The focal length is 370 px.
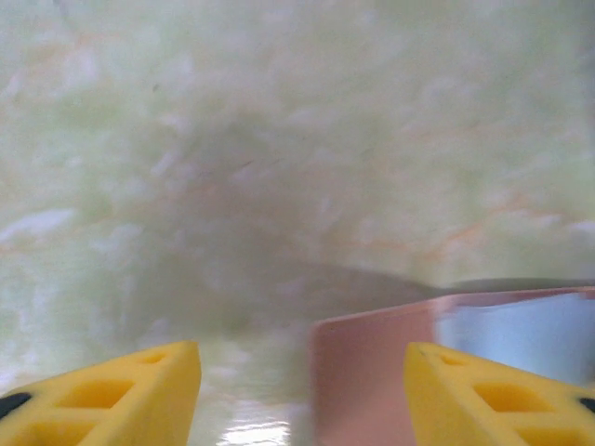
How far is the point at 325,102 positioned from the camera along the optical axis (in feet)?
0.51

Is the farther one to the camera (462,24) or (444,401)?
(462,24)

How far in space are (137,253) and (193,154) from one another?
4.4 centimetres

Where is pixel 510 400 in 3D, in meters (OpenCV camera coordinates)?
(0.039, 0.033, 0.067)

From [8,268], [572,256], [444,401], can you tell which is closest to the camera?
[444,401]

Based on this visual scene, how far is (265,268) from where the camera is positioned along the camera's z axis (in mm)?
147

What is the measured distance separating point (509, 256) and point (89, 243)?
0.577ft

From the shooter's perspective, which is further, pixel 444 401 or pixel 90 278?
pixel 90 278

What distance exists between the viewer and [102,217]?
140 mm

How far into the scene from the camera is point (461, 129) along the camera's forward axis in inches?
6.40

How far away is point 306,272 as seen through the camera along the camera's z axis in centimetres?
14.9

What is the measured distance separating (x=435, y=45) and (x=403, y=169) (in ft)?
0.20

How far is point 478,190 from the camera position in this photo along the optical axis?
0.531ft

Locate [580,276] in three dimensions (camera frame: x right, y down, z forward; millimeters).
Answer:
(130, 25, 166)

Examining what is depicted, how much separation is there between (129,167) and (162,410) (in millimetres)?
101

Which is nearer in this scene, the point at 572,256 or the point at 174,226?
the point at 174,226

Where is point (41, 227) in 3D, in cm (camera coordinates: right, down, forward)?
(-9.7, 0.2, 13.7)

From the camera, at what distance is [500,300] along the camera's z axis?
0.16 m

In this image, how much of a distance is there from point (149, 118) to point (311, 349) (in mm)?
113

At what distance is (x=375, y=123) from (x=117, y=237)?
11.5cm

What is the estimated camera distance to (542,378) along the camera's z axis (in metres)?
0.07

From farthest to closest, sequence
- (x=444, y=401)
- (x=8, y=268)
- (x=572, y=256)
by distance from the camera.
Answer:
(x=572, y=256) > (x=8, y=268) > (x=444, y=401)

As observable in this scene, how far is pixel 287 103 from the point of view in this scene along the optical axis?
0.501 feet
